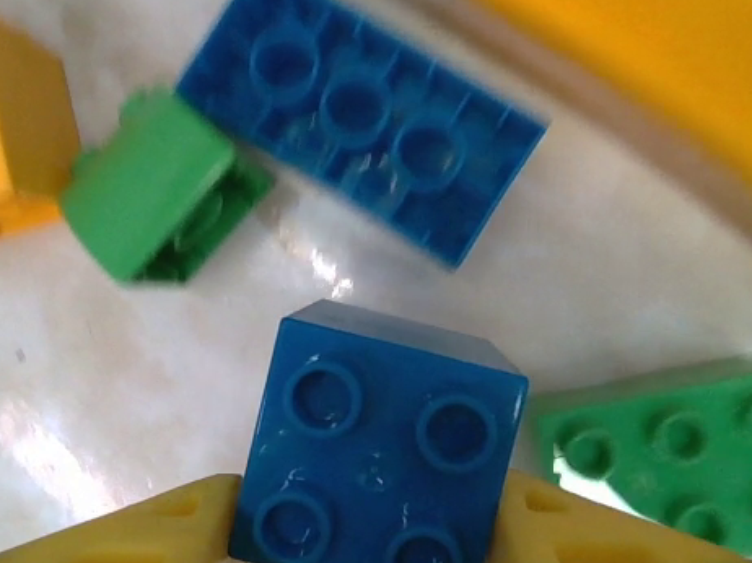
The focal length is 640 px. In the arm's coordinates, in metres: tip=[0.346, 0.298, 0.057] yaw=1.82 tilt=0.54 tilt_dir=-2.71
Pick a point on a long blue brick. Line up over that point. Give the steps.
Long blue brick: pixel (362, 114)
Spot straight below the gripper: (356, 507)
Offset right in the picture ≈ -0.001 m
Offset up in the picture ≈ 0.066 m
Picture right, in the arm's axes = (cos(yaw), sin(yaw)) = (cos(1.82), sin(1.82)) = (-0.247, 0.969)
Picture up, in the arm's axes = (-sin(yaw), cos(yaw)) = (-0.969, -0.247)
Move = offset right × picture right + offset up × picture up = -0.001 × (-0.247, 0.969) + 0.066 × (-0.969, -0.247) = (-0.064, -0.017) m
Goal = tip + move = (0.346, 0.298) + (-0.064, -0.017) = (0.282, 0.281) m
Length of the move = √((-0.064)² + (-0.017)²) = 0.066 m
Lined up before moving (within 0.02 m)? 0.066 ≥ 0.02, so no
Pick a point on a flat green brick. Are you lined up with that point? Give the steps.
Flat green brick: pixel (687, 454)
Spot straight below the gripper: (356, 507)
Offset right in the picture ≈ 0.057 m
Offset up in the picture ≈ 0.003 m
Picture right, in the arm's axes = (cos(yaw), sin(yaw)) = (cos(1.82), sin(1.82)) = (-0.247, 0.969)
Picture up, in the arm's axes = (-sin(yaw), cos(yaw)) = (-0.969, -0.247)
Move = offset right × picture right + offset up × picture up = 0.057 × (-0.247, 0.969) + 0.003 × (-0.969, -0.247) = (-0.017, 0.054) m
Goal = tip + move = (0.346, 0.298) + (-0.017, 0.054) = (0.329, 0.352) m
Length of the move = √((-0.017)² + 0.054²) = 0.057 m
Lined up (within 0.02 m)? 0.057 ≥ 0.02, so no
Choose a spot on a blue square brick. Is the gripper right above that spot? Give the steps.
Blue square brick: pixel (375, 477)
Spot straight below the gripper: (356, 507)
Offset right in the picture ≈ 0.004 m
Offset up in the picture ≈ 0.008 m
Picture right, in the arm's axes = (cos(yaw), sin(yaw)) = (cos(1.82), sin(1.82)) = (-0.247, 0.969)
Picture up, in the arm's axes = (-sin(yaw), cos(yaw)) = (-0.969, -0.247)
Move = offset right × picture right + offset up × picture up = 0.004 × (-0.247, 0.969) + 0.008 × (-0.969, -0.247) = (-0.009, 0.002) m
Goal = tip + move = (0.346, 0.298) + (-0.009, 0.002) = (0.337, 0.300) m
Length of the move = √((-0.009)² + 0.002²) = 0.009 m
Lined up (within 0.02 m)? 0.009 < 0.02, so yes
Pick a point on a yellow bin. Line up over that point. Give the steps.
Yellow bin: pixel (677, 15)
Spot straight below the gripper: (356, 507)
Offset right in the picture ≈ 0.050 m
Offset up in the picture ≈ 0.074 m
Picture right, in the arm's axes = (cos(yaw), sin(yaw)) = (cos(1.82), sin(1.82)) = (-0.247, 0.969)
Picture up, in the arm's axes = (-sin(yaw), cos(yaw)) = (-0.969, -0.247)
Move = offset right × picture right + offset up × picture up = 0.050 × (-0.247, 0.969) + 0.074 × (-0.969, -0.247) = (-0.084, 0.030) m
Goal = tip + move = (0.346, 0.298) + (-0.084, 0.030) = (0.262, 0.328) m
Length of the move = √((-0.084)² + 0.030²) = 0.089 m
Lined up before moving (within 0.02 m)? 0.089 ≥ 0.02, so no
